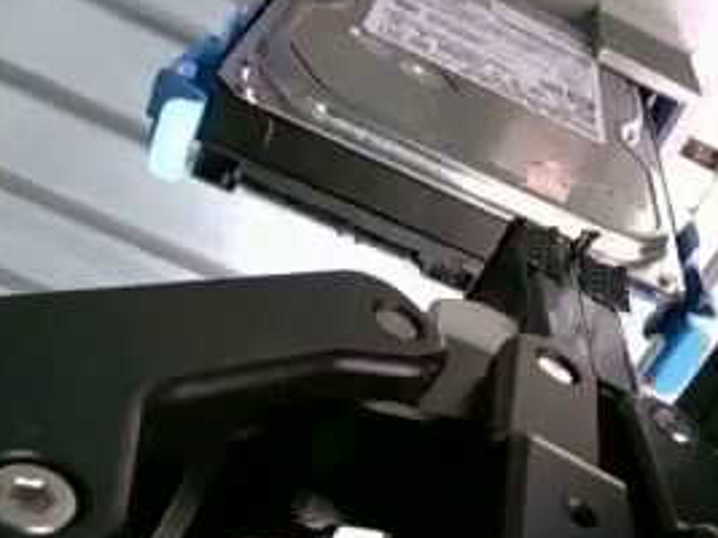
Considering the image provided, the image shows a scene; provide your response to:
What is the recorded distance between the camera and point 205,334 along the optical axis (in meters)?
0.10

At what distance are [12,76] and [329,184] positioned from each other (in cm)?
20.7

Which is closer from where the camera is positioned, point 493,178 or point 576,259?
point 576,259

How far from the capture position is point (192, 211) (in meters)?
0.39

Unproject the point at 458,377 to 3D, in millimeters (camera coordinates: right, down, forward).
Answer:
(11, 13, 121)

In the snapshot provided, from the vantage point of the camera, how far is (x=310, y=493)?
0.351ft

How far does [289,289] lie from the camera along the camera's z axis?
0.366ft

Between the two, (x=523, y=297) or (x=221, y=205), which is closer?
(x=523, y=297)

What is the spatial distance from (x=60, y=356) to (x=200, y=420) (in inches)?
0.52

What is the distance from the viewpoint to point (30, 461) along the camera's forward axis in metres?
0.08

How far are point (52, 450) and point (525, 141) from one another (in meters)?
0.16

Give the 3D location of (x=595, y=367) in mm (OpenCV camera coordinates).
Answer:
(31, 13, 134)

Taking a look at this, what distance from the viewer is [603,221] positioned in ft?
0.69

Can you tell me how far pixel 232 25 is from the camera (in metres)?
0.23

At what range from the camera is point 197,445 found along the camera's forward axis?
0.10 metres

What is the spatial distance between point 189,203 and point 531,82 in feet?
0.54

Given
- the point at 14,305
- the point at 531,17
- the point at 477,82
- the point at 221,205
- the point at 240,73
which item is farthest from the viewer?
the point at 221,205

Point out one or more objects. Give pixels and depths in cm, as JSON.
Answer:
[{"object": "disk", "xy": [434, 71], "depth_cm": 24.0}]
